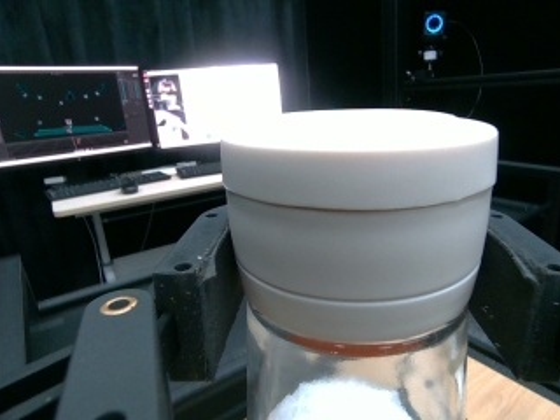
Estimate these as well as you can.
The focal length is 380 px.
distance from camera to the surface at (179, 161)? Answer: 2.07m
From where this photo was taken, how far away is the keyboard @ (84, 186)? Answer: 1.54m
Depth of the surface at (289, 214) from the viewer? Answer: 0.07m
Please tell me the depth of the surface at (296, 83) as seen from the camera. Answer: 2.42m
